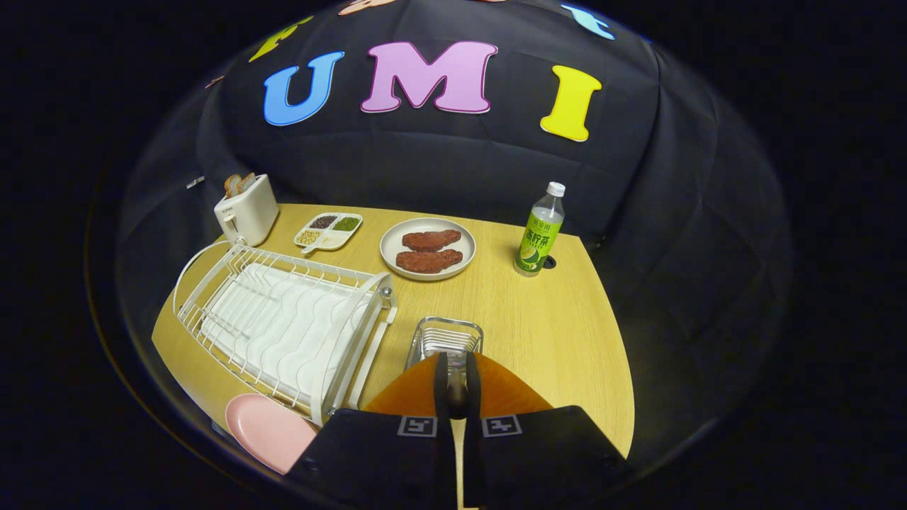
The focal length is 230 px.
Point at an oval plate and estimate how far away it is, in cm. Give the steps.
Position in the image: (392, 246)
Edge pixels: (380, 249), (475, 249)
Size in the image = 475 - 380 = 95 px
True size ≈ 19.7 cm
Depth = focal length · true size / size in the image = 230 · 19.7 / 95 = 47.7 cm
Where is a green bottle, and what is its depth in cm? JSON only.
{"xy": [546, 217], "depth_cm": 36.4}
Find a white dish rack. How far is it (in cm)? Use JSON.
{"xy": [278, 312], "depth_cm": 30.6}
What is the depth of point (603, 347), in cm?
32.3
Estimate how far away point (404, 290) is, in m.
0.396
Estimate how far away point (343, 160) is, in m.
0.571
